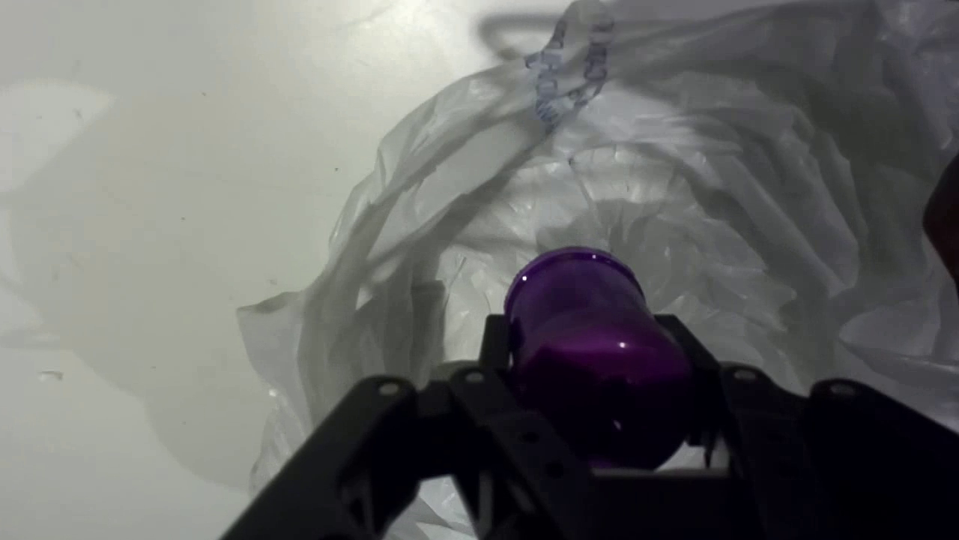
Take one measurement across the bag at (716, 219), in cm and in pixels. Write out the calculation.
Physical size ≈ 24.8 cm
Opposite edges: (331, 253), (925, 201)
Size in the image = √((925 − 331)² + (253 − 201)²) = 596 px
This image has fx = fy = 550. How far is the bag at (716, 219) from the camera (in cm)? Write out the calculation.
Distance from the camera = focal length × physical size / size in the image = 550 × 24.8 / 596 = 22.9 cm
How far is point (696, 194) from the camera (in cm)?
22.9
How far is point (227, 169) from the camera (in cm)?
26.4
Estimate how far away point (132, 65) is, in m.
0.250
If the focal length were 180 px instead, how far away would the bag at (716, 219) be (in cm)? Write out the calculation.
Distance from the camera = focal length × physical size / size in the image = 180 × 24.8 / 596 = 7.5 cm
